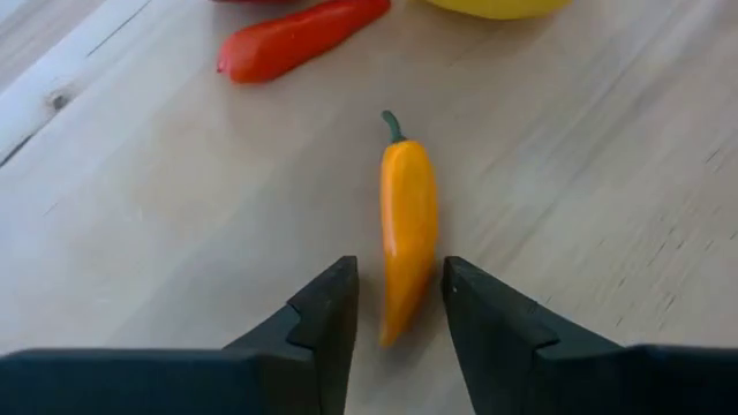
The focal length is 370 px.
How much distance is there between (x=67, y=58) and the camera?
0.404 feet

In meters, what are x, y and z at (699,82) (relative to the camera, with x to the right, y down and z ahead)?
(0.102, -0.040, 0.115)

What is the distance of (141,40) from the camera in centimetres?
12.3

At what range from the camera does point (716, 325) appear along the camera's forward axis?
4.12 inches

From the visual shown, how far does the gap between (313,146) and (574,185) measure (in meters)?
0.080

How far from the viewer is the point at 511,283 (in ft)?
0.355

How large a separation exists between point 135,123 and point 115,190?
2.2cm

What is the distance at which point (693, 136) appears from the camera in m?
0.113

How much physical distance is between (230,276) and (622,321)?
4.51 inches

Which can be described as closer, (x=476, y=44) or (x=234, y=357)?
(x=234, y=357)

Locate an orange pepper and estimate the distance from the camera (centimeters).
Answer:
[408,219], 10.2 centimeters

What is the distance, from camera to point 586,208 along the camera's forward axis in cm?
11.1

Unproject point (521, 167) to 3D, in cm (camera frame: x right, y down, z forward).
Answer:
(4.6, -1.3, 11.3)

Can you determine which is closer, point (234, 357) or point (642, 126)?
point (234, 357)

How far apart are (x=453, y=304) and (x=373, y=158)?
49 mm

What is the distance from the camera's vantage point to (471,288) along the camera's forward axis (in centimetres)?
8.2

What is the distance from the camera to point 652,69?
0.382 ft

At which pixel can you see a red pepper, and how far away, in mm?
(302, 39), 114 mm

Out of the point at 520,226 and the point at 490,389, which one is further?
the point at 520,226
